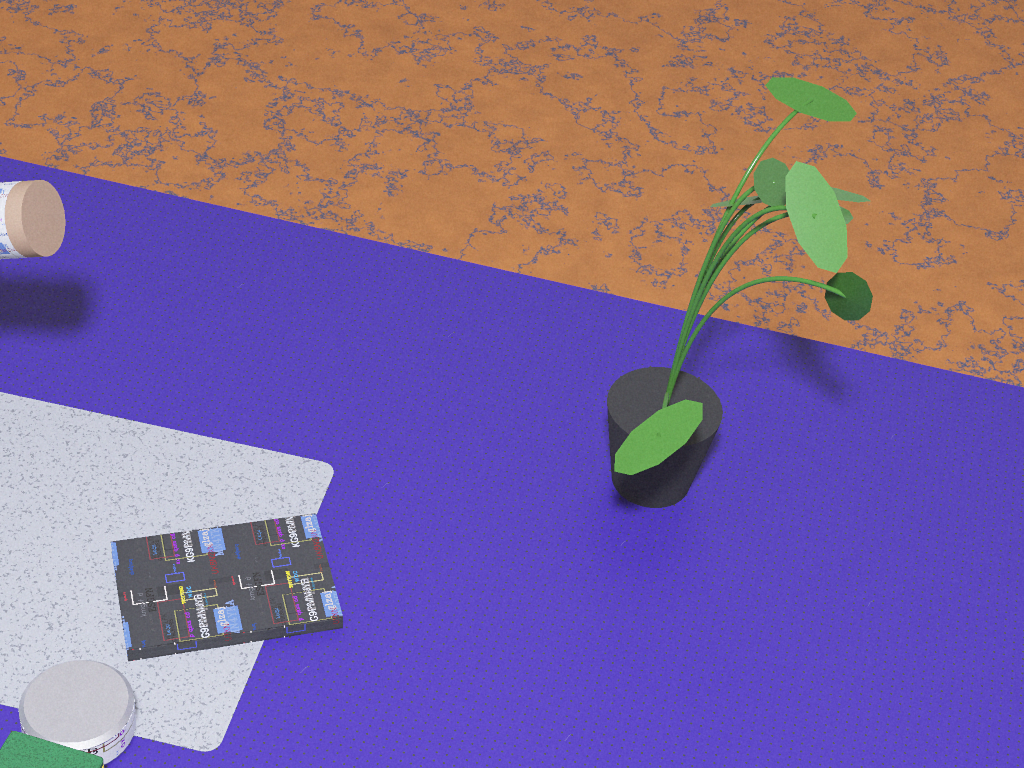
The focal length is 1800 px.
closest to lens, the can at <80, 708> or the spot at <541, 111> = the can at <80, 708>
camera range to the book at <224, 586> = 1.5 m
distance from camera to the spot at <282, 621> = 1.5 m
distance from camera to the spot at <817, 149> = 3.5 m
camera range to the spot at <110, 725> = 1.3 m
